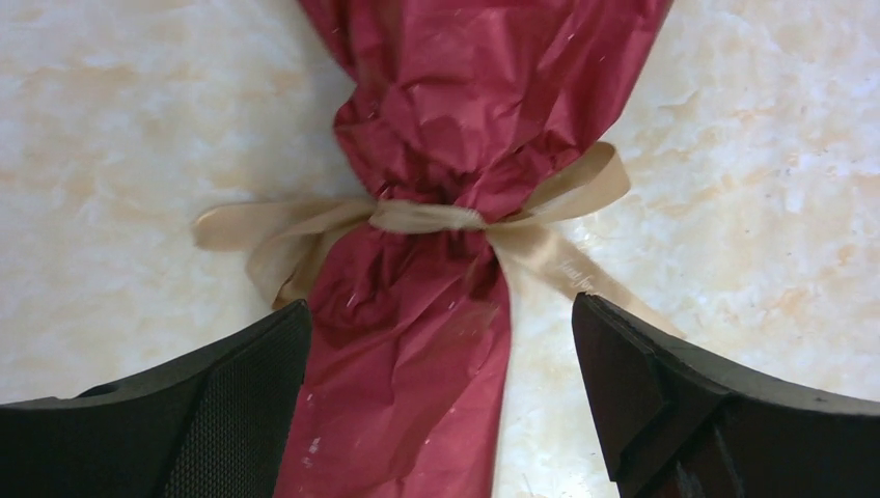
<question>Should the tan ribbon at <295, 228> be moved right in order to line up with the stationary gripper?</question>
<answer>yes</answer>
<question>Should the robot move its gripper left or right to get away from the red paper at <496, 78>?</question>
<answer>left</answer>
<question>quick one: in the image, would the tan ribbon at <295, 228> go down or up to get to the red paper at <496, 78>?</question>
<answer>up</answer>
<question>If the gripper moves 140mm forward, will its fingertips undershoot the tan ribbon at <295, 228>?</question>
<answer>no</answer>
